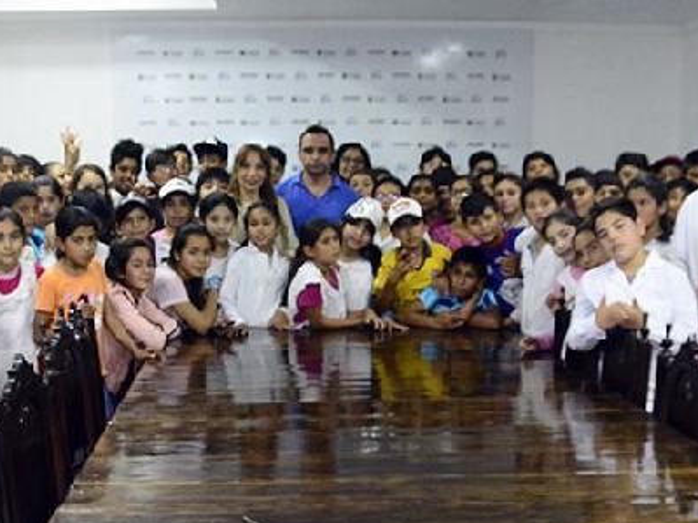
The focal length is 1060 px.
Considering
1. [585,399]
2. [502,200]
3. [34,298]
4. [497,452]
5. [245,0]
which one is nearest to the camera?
[497,452]

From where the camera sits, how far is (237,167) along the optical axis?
4.80 metres

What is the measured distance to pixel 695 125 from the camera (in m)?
7.43

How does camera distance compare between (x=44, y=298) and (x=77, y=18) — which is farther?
(x=77, y=18)

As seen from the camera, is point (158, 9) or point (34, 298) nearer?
point (34, 298)

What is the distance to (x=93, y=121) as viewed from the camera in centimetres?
738

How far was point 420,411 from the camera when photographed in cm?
262

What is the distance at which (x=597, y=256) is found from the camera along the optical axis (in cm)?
345

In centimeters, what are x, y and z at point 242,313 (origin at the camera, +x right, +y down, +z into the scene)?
(-43, 21, 422)

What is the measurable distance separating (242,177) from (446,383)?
204 cm

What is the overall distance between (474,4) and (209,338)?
355 cm

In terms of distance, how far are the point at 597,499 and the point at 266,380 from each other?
137cm

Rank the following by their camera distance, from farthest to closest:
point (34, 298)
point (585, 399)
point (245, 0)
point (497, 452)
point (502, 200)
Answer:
point (245, 0)
point (502, 200)
point (34, 298)
point (585, 399)
point (497, 452)

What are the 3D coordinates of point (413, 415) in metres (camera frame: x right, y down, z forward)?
(0.16, 0.38, 2.58)

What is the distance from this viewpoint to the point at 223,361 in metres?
3.42

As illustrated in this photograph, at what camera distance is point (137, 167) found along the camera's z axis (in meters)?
5.58

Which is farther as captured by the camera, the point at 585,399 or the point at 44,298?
the point at 44,298

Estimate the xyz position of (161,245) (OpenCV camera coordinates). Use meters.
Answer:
(-0.79, -0.07, 4.46)

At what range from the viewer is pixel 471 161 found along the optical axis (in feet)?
22.7

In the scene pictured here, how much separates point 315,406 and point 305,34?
16.7ft

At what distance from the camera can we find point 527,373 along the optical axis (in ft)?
10.4

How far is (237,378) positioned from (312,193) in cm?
196

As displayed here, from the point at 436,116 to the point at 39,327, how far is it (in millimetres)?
4442
